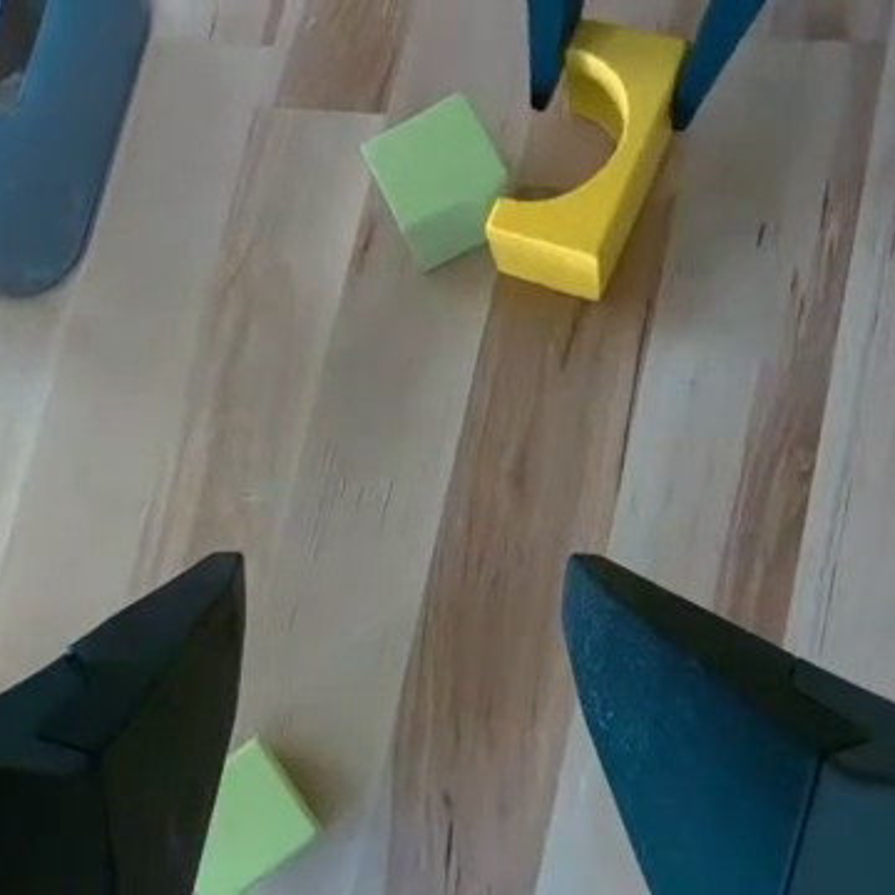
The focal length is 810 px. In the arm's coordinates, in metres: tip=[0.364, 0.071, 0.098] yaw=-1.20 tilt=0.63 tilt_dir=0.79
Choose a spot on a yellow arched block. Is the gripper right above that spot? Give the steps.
Yellow arched block: at (555, 237)
Spot straight below the gripper: (505, 612)
Error right in the image ≈ 0.020 m
Error up in the image ≈ 0.089 m
Image right, in the arm's axes = (cos(yaw), sin(yaw)) = (cos(-1.20), sin(-1.20)) = (0.362, -0.932)
Image up, in the arm's axes = (-sin(yaw), cos(yaw)) = (0.932, 0.362)
Move = error right × image right + error up × image up = 0.020 × (0.362, -0.932) + 0.089 × (0.932, 0.362) = (0.090, 0.014) m
New position = tip + move = (0.364, 0.071) + (0.090, 0.014) = (0.454, 0.085) m
Distance to move = √(0.090² + 0.014²) = 0.091 m
Lined up (within 0.02 m)? 0.091 ≥ 0.02, so no
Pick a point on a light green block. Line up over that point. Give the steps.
Light green block: at (433, 160)
Spot straight below the gripper: (505, 612)
Error right in the image ≈ -0.009 m
Error up in the image ≈ 0.115 m
Image right, in the arm's axes = (cos(yaw), sin(yaw)) = (cos(-1.20), sin(-1.20)) = (0.362, -0.932)
Image up, in the arm's axes = (-sin(yaw), cos(yaw)) = (0.932, 0.362)
Move = error right × image right + error up × image up = -0.009 × (0.362, -0.932) + 0.115 × (0.932, 0.362) = (0.104, 0.050) m
New position = tip + move = (0.364, 0.071) + (0.104, 0.050) = (0.468, 0.121) m
Distance to move = √(0.104² + 0.050²) = 0.115 m
Lined up before moving (within 0.02 m)? 0.115 ≥ 0.02, so no
